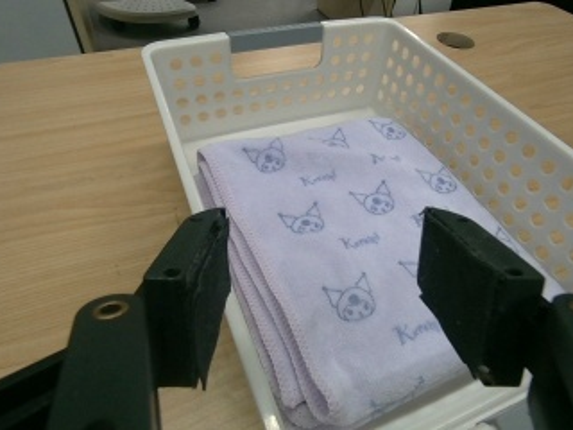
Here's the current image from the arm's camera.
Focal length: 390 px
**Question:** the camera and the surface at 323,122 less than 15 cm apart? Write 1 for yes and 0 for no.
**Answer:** 0

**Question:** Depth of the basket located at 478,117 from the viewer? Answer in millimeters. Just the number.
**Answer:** 266

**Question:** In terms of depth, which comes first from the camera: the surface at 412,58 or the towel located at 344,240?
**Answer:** towel located at 344,240

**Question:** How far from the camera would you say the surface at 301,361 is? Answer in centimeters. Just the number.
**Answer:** 18.6

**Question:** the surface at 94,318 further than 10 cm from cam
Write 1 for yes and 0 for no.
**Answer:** 0

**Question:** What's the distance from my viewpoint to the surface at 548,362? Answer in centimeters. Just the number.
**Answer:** 6.5

